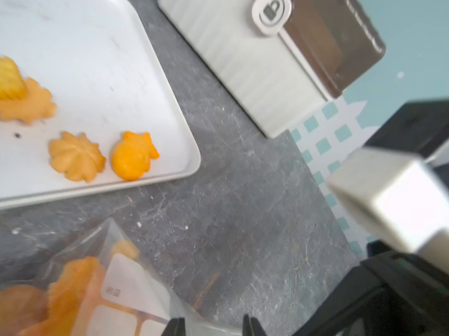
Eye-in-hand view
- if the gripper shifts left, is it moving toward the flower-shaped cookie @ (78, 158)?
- Yep
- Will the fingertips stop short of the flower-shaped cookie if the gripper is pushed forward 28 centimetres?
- Nope
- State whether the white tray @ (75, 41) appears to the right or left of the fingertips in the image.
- Left
